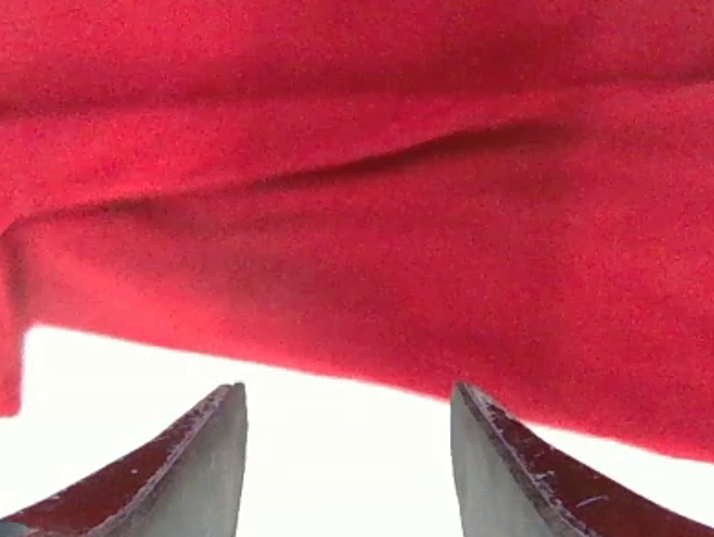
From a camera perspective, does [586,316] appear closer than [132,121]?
Yes

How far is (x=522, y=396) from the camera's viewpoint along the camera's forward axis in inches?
8.63

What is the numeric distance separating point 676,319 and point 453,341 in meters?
0.07

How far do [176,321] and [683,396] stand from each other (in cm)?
17.1

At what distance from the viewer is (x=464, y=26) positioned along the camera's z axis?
0.21 metres

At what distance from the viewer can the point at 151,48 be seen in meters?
0.25

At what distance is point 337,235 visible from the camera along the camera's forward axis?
23.6 centimetres

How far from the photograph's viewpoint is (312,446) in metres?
0.25

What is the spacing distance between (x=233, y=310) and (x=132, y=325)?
44 millimetres

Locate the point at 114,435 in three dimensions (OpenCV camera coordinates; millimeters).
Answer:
(-97, 67, 281)

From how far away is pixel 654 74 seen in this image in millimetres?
199

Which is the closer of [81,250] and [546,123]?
[546,123]

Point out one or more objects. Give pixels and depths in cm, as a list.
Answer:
- hem (308,350): 24.4 cm

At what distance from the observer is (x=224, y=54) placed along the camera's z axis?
24.4 cm

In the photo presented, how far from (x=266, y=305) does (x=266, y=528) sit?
0.09 meters

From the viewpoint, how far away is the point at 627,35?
0.657ft

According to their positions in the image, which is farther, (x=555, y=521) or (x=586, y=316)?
(x=586, y=316)

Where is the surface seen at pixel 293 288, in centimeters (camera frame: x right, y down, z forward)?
(-2.1, 0.7, 24.4)
